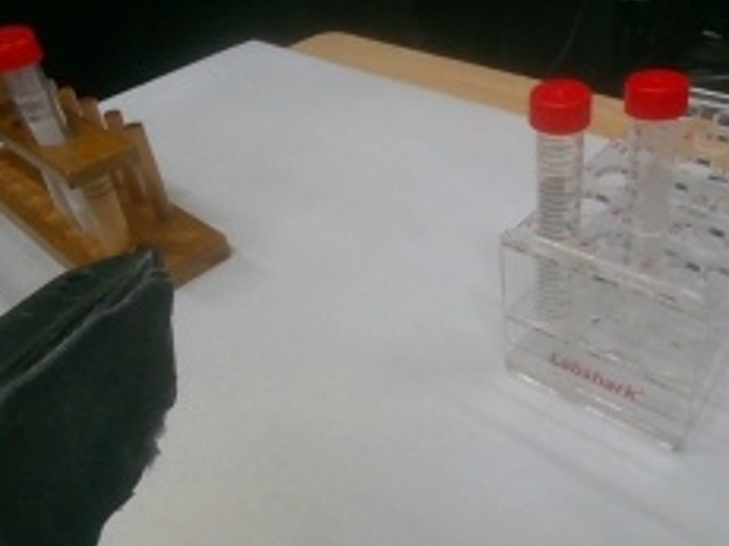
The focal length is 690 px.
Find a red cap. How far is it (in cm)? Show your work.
Position in the image: (560, 99)
Endpoints: (531, 107), (588, 107)
Apparent size = 588 - 531 = 57 px
True size ≈ 1.8 cm
Distance = focal length × true size / apparent size = 690 × 1.8 / 57 = 21.8 cm
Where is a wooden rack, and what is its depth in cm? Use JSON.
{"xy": [102, 159], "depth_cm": 31.1}
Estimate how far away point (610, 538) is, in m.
0.234
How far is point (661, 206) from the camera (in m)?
0.253
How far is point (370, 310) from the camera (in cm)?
34.0
